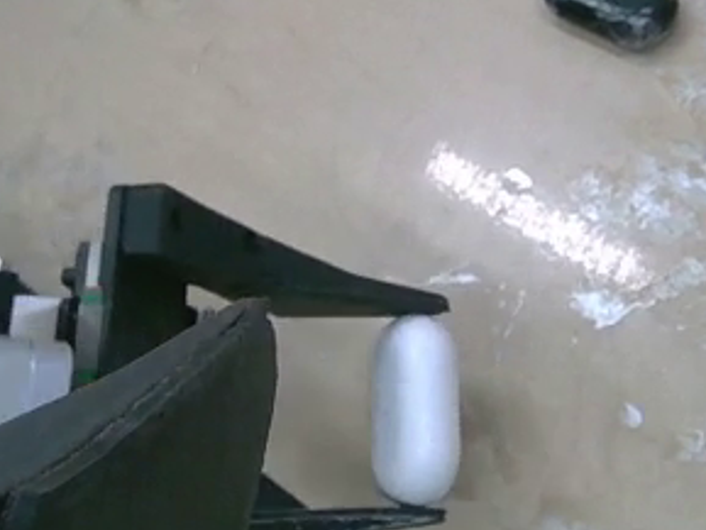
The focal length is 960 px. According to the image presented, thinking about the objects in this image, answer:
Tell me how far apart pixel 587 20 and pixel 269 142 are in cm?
17.2

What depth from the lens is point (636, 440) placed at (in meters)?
0.383

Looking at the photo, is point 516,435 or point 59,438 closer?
point 59,438

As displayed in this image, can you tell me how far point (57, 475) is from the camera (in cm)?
8.6

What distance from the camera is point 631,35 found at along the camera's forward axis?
41.3 cm

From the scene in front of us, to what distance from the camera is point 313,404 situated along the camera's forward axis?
448mm

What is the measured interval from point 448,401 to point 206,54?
0.277 m

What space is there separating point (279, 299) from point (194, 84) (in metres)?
0.226

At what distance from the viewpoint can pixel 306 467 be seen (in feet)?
1.448

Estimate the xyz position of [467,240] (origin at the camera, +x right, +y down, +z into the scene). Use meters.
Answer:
(0.053, -0.011, 0.438)

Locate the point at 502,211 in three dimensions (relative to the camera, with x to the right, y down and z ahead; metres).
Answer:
(0.068, -0.025, 0.435)

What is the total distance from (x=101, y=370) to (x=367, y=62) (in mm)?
254

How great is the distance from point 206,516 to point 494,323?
31.1 cm

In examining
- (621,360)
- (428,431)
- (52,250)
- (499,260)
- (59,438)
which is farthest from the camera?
(52,250)

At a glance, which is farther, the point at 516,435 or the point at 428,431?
the point at 516,435

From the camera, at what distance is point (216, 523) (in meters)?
0.125

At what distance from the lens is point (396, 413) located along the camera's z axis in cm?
33.5

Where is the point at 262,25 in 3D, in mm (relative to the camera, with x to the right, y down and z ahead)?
(-47, -128, 521)

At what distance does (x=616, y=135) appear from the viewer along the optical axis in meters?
0.421

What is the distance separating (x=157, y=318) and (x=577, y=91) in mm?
227

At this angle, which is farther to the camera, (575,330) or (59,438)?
(575,330)

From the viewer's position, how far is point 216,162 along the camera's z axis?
0.508 m

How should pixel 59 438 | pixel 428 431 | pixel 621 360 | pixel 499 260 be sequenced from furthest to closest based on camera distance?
pixel 499 260 → pixel 621 360 → pixel 428 431 → pixel 59 438
